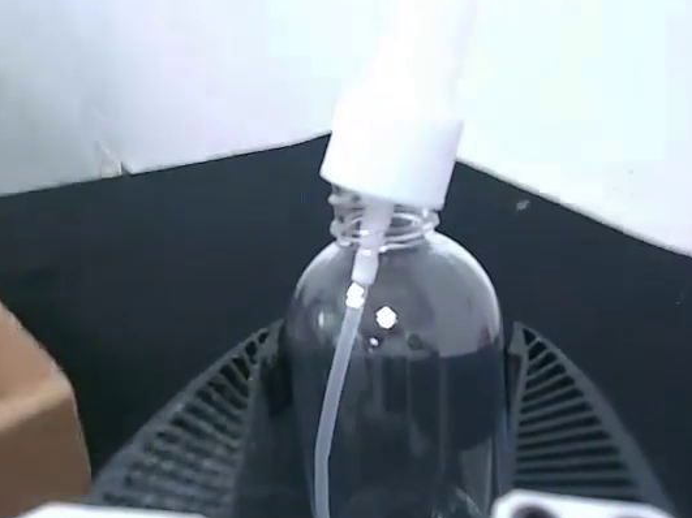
The range from the camera to the spot at (534,175) is 421 millimeters.
The camera's distance to the spot at (167,454) comes out to 93 millimeters.
Weighing the spot at (461,177) against the spot at (175,223) for camera distance, the nearer is the spot at (175,223).
Along the camera's viewing axis, the spot at (486,215) is 358 millimeters out.
From the viewpoint of this photo, the spot at (175,204) is 351 millimeters away.
